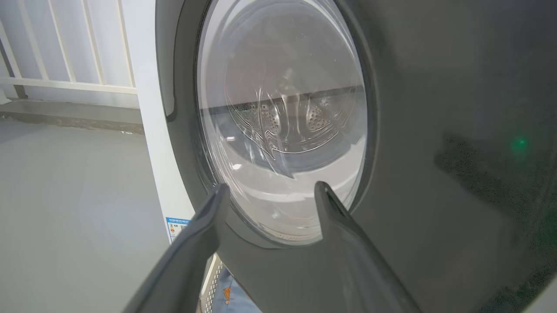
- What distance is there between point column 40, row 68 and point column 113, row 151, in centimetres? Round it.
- 72 centimetres
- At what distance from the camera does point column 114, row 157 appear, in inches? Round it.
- 38 inches
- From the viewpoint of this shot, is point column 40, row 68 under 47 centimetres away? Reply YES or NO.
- NO
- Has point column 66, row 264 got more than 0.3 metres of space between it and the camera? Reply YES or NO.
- YES
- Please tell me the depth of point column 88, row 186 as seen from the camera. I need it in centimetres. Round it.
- 79 centimetres
